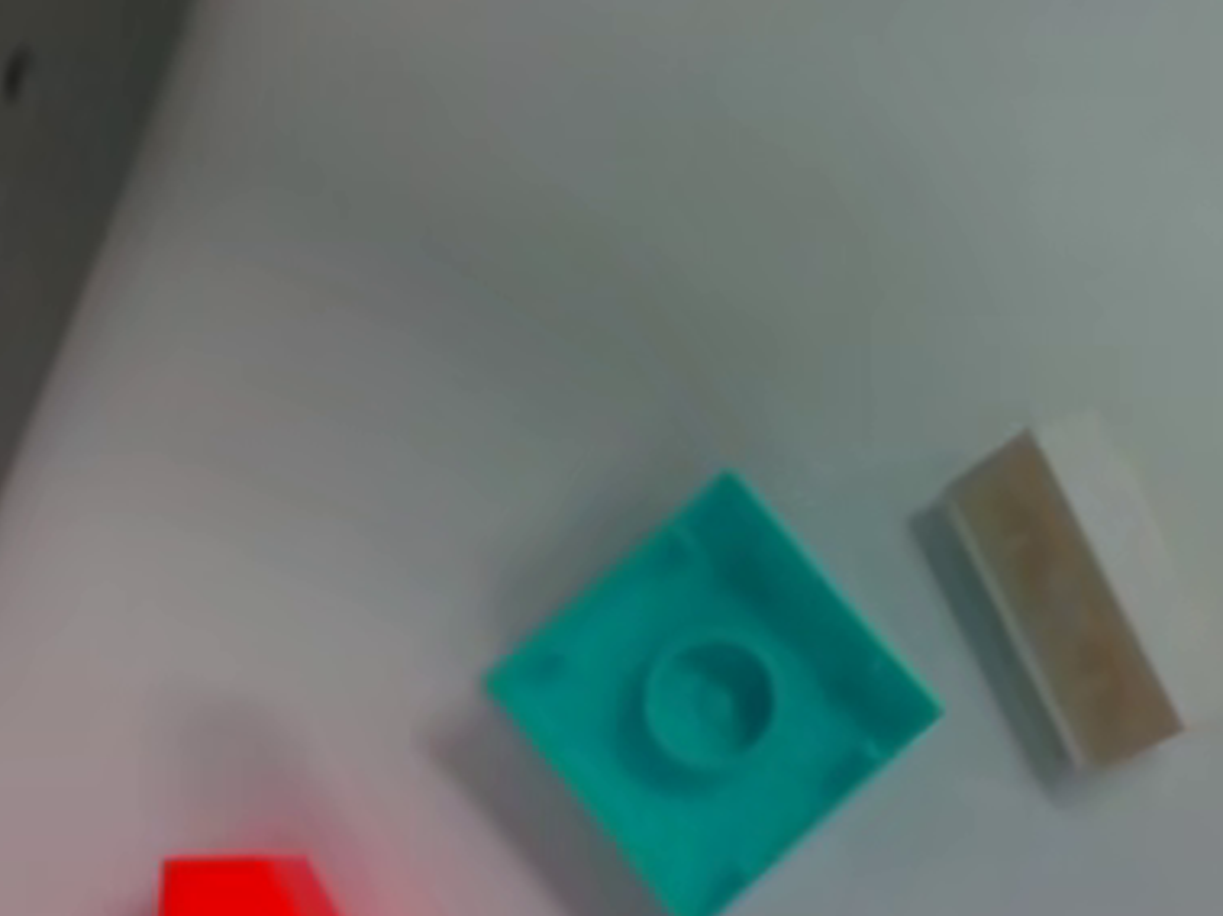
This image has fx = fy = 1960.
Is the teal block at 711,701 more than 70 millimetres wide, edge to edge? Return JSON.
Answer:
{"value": false}
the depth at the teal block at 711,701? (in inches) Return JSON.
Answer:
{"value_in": 7.5}
